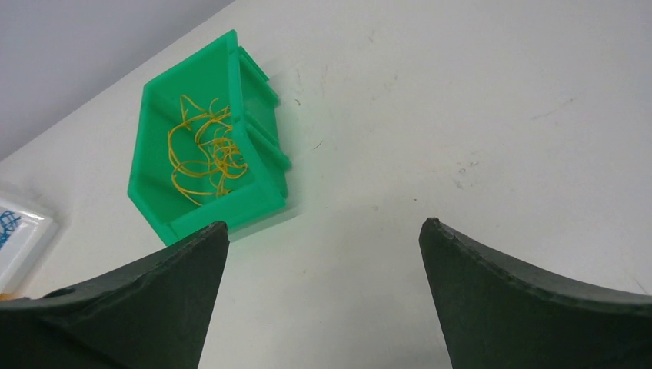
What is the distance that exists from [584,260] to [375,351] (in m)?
0.138

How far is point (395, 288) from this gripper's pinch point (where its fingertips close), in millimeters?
109

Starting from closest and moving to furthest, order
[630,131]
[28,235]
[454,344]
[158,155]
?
1. [454,344]
2. [630,131]
3. [158,155]
4. [28,235]

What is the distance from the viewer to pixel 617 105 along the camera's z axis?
0.722 ft

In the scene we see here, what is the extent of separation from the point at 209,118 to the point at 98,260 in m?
0.214

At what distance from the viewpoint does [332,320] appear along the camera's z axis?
24.0cm

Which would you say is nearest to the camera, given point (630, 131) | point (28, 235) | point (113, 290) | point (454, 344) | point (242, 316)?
point (113, 290)

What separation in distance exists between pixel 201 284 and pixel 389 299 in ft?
0.488

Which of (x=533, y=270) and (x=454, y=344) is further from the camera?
(x=454, y=344)

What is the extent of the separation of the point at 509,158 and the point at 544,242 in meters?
0.063

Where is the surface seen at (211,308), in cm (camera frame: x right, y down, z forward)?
(-4.5, 4.7, 12.8)

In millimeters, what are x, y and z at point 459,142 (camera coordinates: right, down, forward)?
(103, -35, 258)

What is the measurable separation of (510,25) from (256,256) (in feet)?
0.980

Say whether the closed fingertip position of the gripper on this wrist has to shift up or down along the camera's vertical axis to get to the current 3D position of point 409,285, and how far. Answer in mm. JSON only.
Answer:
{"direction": "down", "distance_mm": 50}

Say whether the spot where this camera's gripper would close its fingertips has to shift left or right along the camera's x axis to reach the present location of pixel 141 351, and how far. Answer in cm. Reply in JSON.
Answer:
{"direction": "left", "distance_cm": 4.4}

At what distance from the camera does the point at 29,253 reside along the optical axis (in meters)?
0.420

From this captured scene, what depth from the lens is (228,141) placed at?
1.192ft

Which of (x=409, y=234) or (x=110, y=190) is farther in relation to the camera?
(x=110, y=190)

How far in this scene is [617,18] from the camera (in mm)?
246

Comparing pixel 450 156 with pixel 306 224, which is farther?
pixel 306 224

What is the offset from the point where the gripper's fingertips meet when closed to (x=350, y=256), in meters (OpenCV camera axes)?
(0.020, 0.035, 0.106)

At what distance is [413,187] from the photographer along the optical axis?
258mm

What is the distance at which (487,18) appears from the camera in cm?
29.8

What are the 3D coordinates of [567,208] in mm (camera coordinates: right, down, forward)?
(151, 13, 207)

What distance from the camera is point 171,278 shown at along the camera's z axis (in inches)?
3.76

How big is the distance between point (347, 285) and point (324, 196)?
8.1 centimetres

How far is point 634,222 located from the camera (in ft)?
0.621
